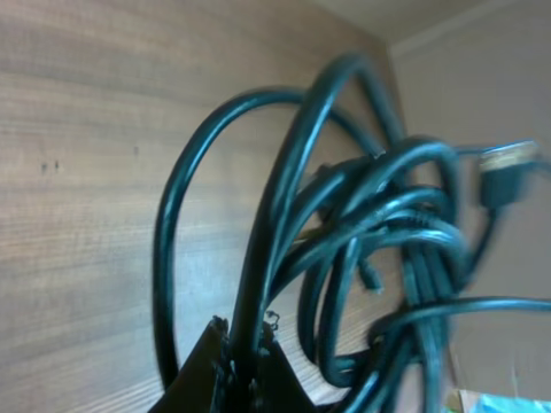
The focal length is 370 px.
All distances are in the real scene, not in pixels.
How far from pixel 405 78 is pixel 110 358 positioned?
83.4 centimetres

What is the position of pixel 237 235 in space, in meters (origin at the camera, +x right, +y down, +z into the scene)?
(-0.047, 0.035, 0.447)

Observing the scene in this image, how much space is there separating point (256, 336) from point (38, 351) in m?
0.276

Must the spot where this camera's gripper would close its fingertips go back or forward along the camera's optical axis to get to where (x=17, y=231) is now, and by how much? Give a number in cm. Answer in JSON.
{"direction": "forward", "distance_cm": 17.9}

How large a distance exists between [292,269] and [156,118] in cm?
34.0

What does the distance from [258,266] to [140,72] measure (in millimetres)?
366

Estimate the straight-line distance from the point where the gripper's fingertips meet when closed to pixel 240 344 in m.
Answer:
0.014

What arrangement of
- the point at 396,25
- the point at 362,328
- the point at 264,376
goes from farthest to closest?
the point at 396,25 → the point at 362,328 → the point at 264,376

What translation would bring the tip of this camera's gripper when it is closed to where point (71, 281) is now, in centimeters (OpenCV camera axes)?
(-16.2, 3.0, 20.4)

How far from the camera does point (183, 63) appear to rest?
0.430 metres

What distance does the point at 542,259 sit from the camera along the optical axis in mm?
734

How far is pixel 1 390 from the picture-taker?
24.9cm

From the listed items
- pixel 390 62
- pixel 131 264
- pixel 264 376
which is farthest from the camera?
pixel 390 62

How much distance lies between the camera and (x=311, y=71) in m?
0.634

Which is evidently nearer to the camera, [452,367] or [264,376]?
[264,376]

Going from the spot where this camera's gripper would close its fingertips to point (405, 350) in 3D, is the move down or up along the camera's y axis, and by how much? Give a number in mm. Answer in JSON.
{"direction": "down", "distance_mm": 19}

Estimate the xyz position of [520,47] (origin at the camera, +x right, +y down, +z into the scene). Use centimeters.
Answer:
(45.4, -29.7, 73.6)

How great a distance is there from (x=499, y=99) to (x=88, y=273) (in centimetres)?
79.3

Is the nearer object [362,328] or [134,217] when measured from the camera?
[134,217]

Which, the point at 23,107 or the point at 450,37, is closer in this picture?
the point at 23,107

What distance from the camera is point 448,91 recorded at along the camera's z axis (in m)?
0.822

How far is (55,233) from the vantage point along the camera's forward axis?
295 millimetres

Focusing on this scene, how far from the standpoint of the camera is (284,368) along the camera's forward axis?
6.9cm

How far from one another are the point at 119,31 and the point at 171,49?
0.063 m

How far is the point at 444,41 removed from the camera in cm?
82.1

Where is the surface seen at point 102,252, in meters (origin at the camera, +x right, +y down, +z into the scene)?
(-0.156, 0.042, 0.322)

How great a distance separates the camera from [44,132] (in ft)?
0.989
